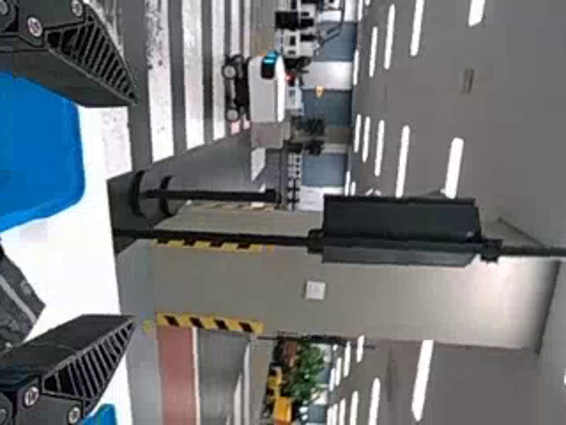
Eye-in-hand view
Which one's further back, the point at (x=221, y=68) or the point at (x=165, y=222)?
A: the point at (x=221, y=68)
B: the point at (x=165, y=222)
A
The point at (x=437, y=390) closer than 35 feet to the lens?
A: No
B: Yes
B
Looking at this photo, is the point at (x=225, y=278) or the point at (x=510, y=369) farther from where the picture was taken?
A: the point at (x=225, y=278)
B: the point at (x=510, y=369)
B
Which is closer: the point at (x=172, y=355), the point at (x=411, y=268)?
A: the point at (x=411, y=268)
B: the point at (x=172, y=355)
A
